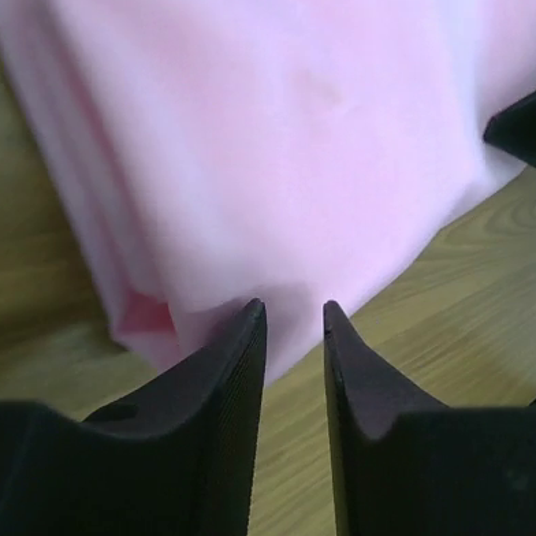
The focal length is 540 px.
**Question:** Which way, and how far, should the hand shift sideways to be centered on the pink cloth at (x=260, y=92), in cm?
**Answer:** 1.0cm left

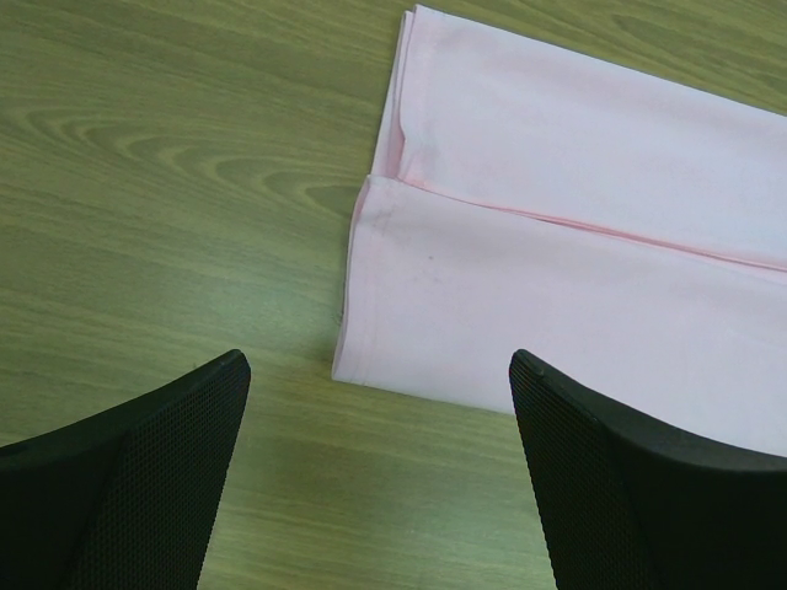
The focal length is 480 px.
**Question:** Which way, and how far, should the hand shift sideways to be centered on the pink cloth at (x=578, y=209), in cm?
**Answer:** 11.8cm right

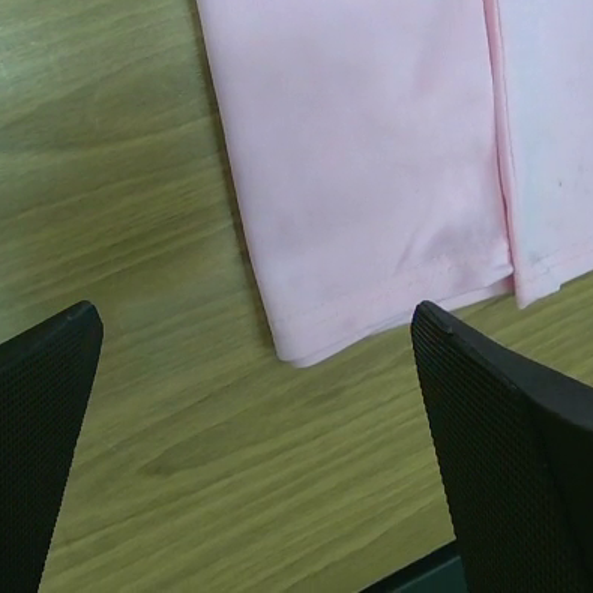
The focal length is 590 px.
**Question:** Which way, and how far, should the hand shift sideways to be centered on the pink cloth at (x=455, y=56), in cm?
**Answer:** 7.7cm right

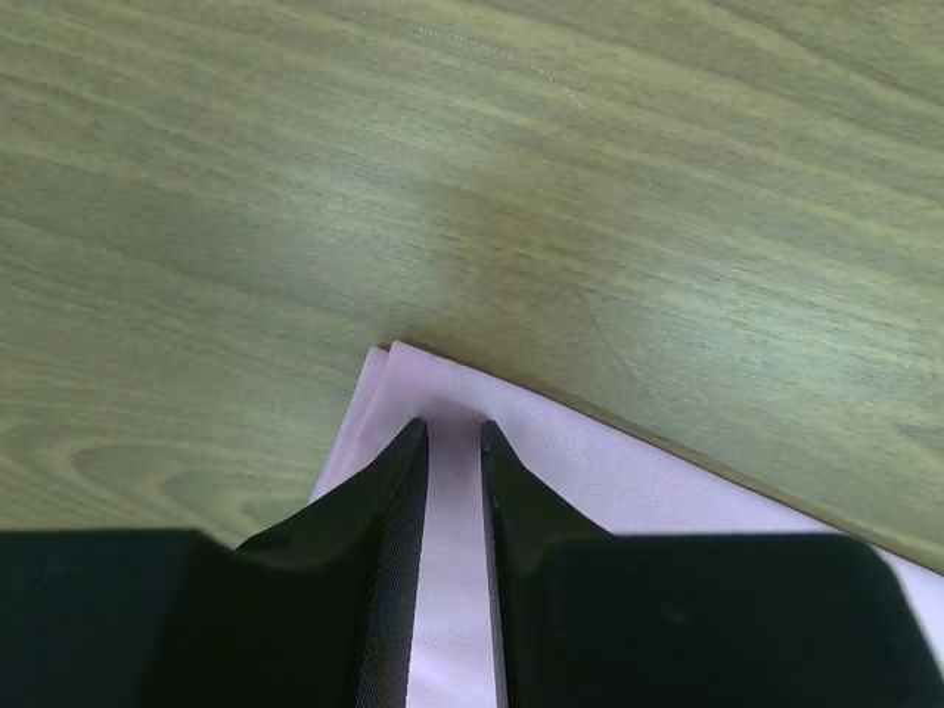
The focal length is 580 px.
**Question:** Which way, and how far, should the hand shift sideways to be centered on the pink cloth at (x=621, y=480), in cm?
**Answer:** 4.6cm right

